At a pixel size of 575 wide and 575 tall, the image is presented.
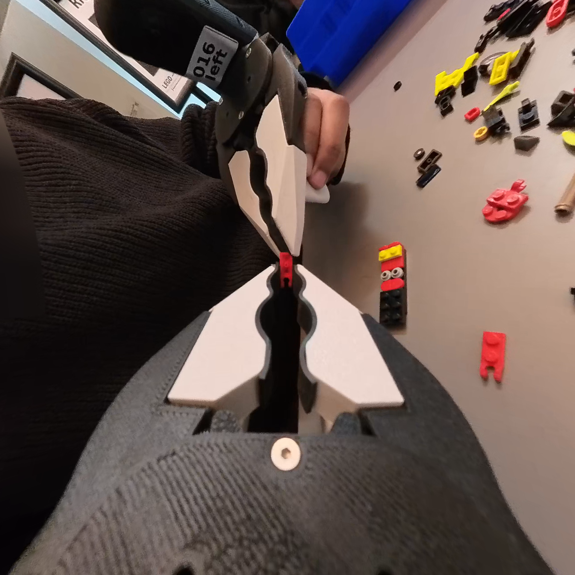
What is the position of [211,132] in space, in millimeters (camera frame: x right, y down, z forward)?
(-112, -228, 355)

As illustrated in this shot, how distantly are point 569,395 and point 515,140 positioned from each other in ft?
0.445

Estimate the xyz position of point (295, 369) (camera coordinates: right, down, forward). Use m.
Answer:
(0.008, 0.078, 0.231)

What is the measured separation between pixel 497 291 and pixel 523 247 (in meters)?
0.025

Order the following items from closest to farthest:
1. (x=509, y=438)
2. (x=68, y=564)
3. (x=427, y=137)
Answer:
(x=68, y=564), (x=509, y=438), (x=427, y=137)

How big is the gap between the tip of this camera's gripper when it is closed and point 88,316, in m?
0.152

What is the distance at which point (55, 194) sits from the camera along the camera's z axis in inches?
8.06

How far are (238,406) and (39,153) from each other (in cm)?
29.6

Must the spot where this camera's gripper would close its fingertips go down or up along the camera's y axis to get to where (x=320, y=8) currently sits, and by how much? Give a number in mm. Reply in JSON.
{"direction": "up", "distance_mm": 337}

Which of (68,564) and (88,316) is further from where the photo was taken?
(88,316)

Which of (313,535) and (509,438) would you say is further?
(509,438)

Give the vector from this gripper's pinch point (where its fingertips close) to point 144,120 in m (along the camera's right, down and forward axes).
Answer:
(-0.202, -0.221, 0.188)

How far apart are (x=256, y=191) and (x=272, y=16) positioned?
0.912 meters

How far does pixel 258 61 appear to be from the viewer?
164mm

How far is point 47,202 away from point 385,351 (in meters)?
0.274

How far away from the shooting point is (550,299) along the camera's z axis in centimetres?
10.7

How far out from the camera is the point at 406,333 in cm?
15.3

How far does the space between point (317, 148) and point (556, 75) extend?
14.0 centimetres

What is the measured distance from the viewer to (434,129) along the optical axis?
0.196m

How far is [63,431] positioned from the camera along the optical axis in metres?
0.162

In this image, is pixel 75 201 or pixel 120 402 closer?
pixel 120 402

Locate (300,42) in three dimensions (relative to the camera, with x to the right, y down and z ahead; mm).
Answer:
(18, -338, 333)

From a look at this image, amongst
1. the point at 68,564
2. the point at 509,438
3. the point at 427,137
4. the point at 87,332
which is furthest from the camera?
the point at 427,137

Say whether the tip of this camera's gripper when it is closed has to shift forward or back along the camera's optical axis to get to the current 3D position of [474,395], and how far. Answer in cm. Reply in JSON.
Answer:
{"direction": "back", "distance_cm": 3.7}

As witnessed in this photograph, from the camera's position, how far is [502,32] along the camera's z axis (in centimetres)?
17.7

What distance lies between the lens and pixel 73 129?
10.02 inches

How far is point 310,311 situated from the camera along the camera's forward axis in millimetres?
97
